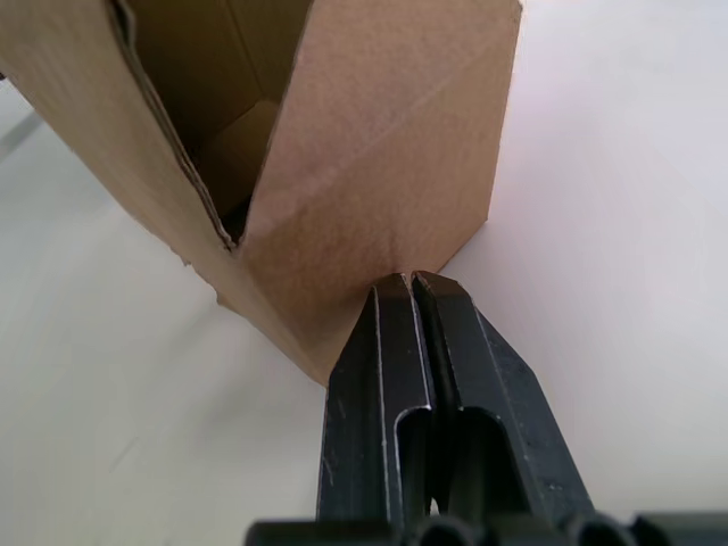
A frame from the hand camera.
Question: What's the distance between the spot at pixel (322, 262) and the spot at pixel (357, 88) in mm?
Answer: Approximately 28 millimetres

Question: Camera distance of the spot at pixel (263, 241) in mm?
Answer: Approximately 62 millimetres

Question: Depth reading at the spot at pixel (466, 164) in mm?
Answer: Approximately 98 millimetres

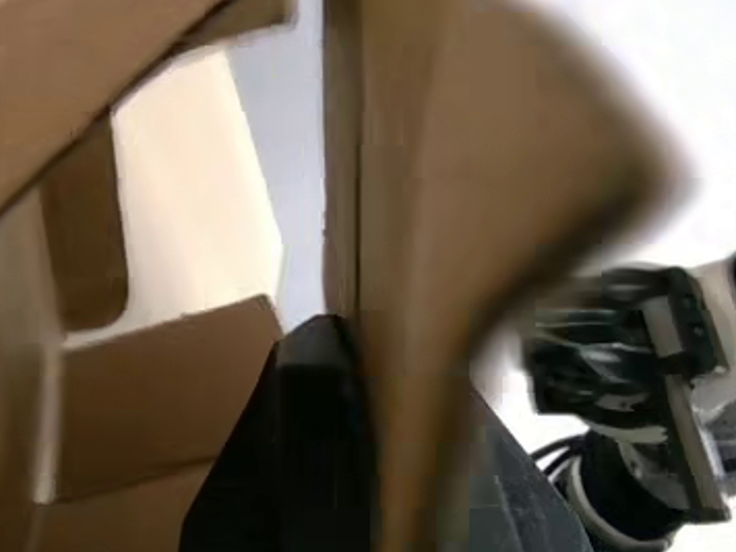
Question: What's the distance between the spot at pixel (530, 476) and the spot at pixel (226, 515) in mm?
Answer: Approximately 26 millimetres

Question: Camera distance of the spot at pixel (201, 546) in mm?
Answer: Approximately 62 millimetres

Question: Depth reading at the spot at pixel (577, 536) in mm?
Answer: Approximately 68 millimetres

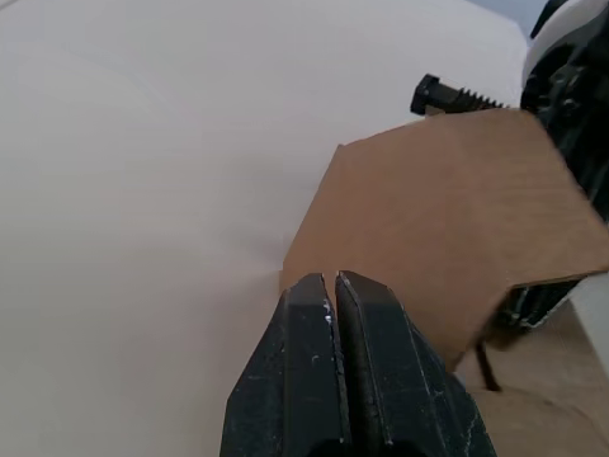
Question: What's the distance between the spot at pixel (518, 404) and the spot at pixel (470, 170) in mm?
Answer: Approximately 50 millimetres

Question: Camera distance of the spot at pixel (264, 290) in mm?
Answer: Approximately 177 millimetres

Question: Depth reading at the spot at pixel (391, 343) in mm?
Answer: Approximately 70 millimetres

